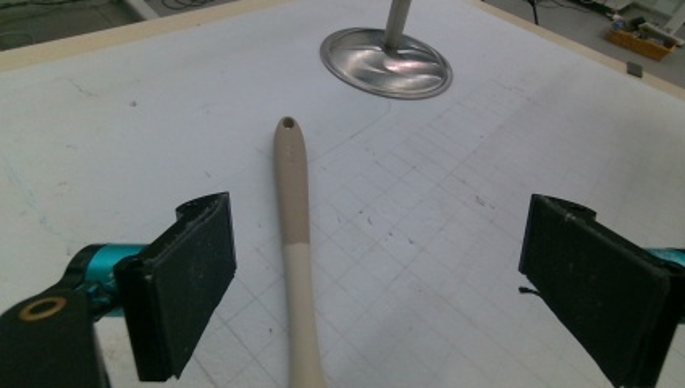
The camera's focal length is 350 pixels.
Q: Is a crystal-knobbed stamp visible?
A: nope
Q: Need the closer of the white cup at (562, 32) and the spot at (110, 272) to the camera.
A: I don't see any white cup in this image.
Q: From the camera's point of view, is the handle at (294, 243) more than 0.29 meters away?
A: nope
